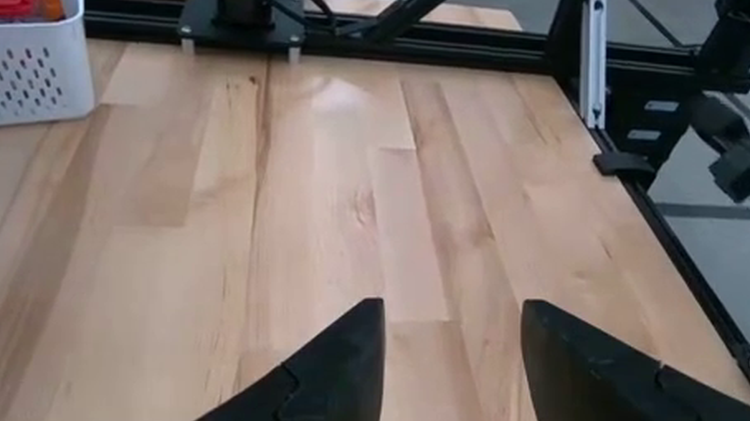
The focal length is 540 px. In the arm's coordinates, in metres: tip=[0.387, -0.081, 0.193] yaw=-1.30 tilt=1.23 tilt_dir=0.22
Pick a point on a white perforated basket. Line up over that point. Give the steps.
White perforated basket: pixel (9, 71)
Going straight down, the gripper lands: below the image
Offset right in the image ≈ -0.291 m
Offset up in the image ≈ 0.303 m
Image right, in the arm's axes = (cos(yaw), sin(yaw)) = (cos(-1.30), sin(-1.30)) = (0.267, -0.964)
Image up, in the arm's axes = (-sin(yaw), cos(yaw)) = (0.964, 0.267)
Move = offset right * image right + offset up * image up = -0.291 * (0.267, -0.964) + 0.303 * (0.964, 0.267) = (0.214, 0.361) m
New position = tip + move = (0.387, -0.081) + (0.214, 0.361) = (0.601, 0.280) m
Length of the move = sqrt(0.214^2 + 0.361^2) = 0.420 m
Lined up before moving (within 0.02 m)? 0.420 >= 0.02, so no
